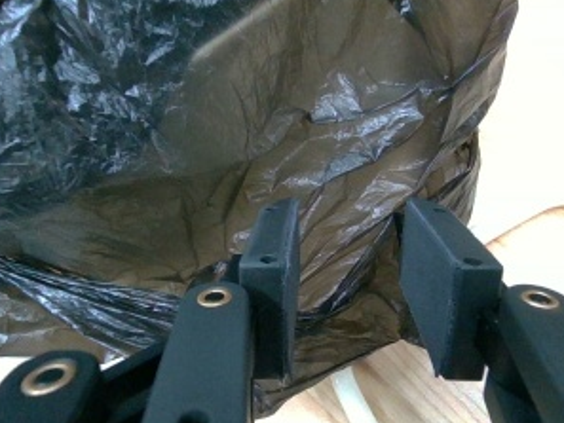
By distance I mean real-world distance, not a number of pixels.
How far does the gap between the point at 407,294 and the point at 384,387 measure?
97mm

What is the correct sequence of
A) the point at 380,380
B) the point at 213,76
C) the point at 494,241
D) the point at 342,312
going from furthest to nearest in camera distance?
the point at 494,241, the point at 380,380, the point at 342,312, the point at 213,76

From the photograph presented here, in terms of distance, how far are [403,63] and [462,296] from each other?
0.229 ft

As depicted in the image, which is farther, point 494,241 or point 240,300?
point 494,241

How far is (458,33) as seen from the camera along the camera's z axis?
4.43 inches

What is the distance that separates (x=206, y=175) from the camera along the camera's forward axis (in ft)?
0.363

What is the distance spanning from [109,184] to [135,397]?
0.206 ft

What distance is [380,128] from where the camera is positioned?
116 mm

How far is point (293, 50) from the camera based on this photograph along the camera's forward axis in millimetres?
102

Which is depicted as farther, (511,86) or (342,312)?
(511,86)

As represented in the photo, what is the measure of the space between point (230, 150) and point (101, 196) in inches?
1.33

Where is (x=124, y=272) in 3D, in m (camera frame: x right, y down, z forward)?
(-0.042, 0.016, 0.112)

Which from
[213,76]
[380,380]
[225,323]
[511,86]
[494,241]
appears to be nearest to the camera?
[225,323]

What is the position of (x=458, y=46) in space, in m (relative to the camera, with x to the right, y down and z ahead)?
(0.050, -0.047, 0.114)

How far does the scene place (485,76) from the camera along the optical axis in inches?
4.40

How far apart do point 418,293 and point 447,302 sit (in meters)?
0.016

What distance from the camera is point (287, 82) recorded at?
4.17 inches

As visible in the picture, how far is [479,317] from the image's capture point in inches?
2.81

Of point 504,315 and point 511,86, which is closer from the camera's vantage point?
point 504,315

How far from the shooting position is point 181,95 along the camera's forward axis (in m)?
0.102

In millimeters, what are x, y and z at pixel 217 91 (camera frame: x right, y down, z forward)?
(-16, -29, 102)

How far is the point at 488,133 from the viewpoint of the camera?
0.236 metres
